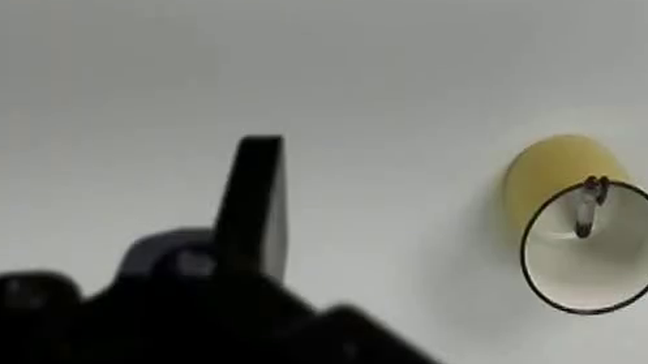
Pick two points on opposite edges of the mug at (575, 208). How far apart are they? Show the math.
True size ≈ 11.8 cm
Endpoints: (541, 140), (624, 305)
Apparent size = √((624 − 541)² + (305 − 140)²) = 185 px
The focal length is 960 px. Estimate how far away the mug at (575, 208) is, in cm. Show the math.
Distance from the camera = focal length × true size ÷ apparent size = 960 × 11.8 ÷ 185 = 61.2 cm
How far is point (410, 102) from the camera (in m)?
0.64
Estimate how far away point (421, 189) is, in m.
0.66
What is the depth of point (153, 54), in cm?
61.5
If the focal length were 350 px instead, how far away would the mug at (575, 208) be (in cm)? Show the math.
Distance from the camera = focal length × true size ÷ apparent size = 350 × 11.8 ÷ 185 = 22.3 cm
